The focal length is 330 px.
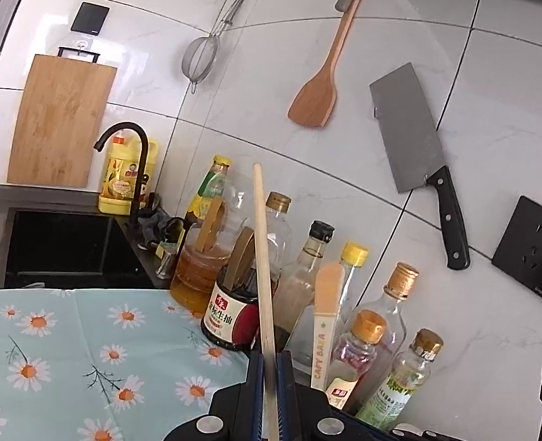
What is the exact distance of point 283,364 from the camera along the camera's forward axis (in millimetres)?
107

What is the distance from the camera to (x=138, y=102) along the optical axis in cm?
90.0

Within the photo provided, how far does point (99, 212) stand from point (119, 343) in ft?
1.90

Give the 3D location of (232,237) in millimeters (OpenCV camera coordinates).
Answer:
(-69, 29, 581)

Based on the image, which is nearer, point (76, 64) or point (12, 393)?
point (12, 393)

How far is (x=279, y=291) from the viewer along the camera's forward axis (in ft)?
1.54

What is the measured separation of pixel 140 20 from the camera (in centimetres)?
78.4

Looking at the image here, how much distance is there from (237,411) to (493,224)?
370mm

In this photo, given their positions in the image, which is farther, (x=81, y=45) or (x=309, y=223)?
(x=81, y=45)

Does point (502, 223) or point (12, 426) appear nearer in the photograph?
point (12, 426)

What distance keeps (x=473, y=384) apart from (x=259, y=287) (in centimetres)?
34.5

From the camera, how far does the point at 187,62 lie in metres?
0.84

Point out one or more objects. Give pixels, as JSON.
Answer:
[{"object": "long wooden stick", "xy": [267, 327]}]

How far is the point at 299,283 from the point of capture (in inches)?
18.09

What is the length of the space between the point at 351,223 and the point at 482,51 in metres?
0.33

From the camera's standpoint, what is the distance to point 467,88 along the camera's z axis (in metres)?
0.36

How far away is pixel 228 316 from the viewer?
1.633 ft

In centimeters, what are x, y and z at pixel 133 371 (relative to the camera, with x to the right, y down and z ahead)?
(-18.9, 19.7, 38.3)
